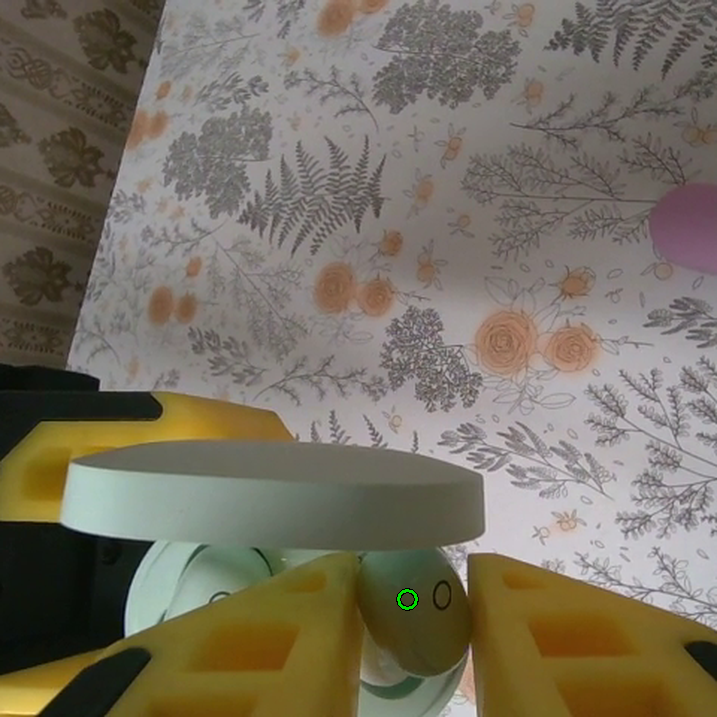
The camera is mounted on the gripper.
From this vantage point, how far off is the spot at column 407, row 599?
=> 8.2 centimeters.
